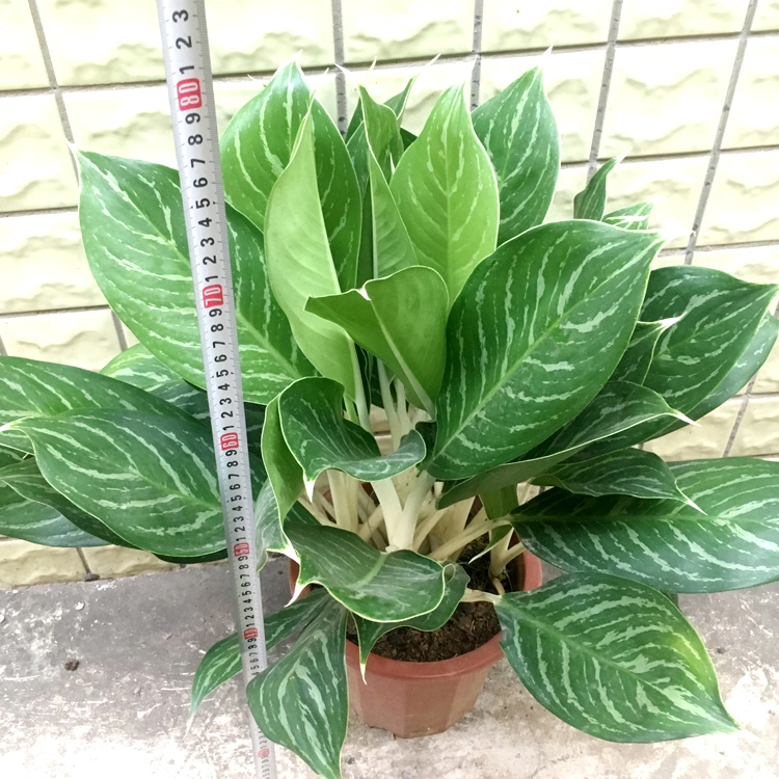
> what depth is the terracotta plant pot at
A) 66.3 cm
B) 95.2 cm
B)
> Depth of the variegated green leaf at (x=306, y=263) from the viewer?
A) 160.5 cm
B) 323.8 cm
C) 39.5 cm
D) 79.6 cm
D)
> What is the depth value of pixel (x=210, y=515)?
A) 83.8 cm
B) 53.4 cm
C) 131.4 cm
A)
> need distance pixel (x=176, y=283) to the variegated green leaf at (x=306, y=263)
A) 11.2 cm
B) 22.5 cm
A)
